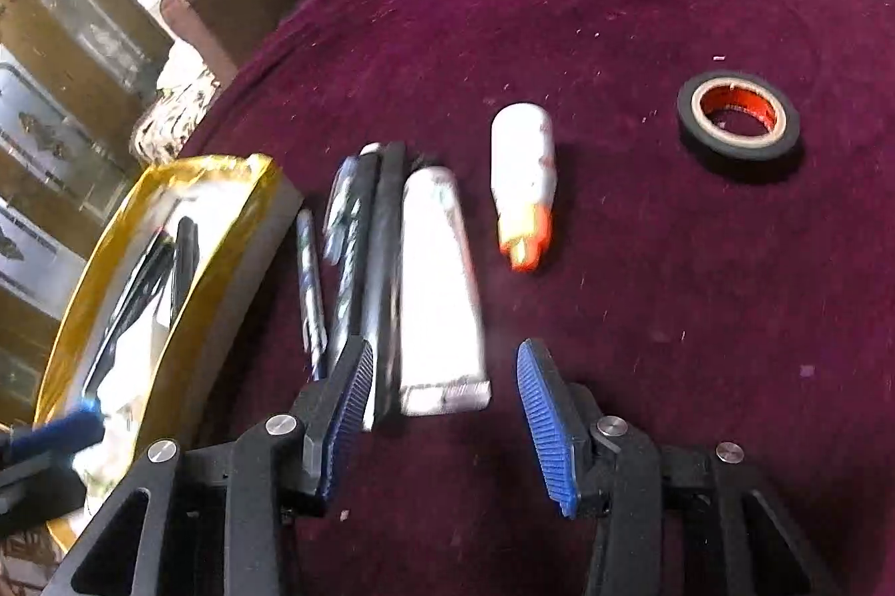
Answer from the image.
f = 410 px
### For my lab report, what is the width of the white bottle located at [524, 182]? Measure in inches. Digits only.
1

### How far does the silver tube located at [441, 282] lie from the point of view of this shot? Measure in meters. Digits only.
0.16

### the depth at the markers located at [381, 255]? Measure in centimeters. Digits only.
17

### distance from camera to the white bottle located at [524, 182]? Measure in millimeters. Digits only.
153

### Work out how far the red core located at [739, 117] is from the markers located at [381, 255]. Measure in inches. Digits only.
7

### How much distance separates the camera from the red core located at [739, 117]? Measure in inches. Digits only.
6

